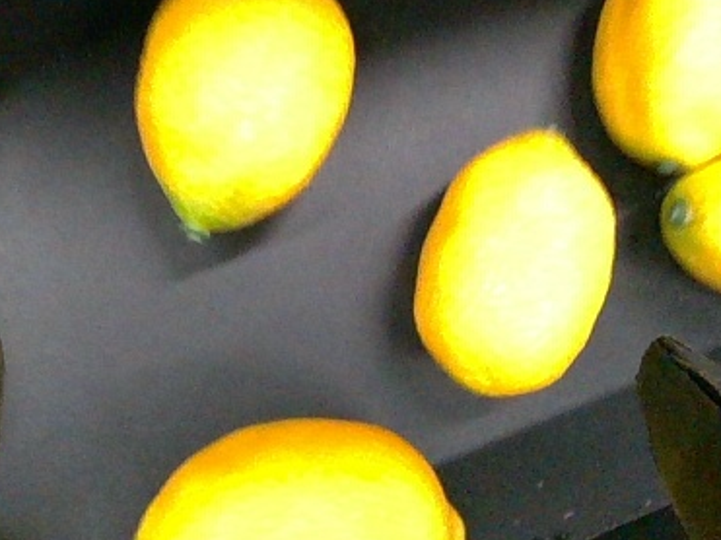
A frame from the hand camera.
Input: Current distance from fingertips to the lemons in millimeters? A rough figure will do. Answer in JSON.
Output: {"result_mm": 115}
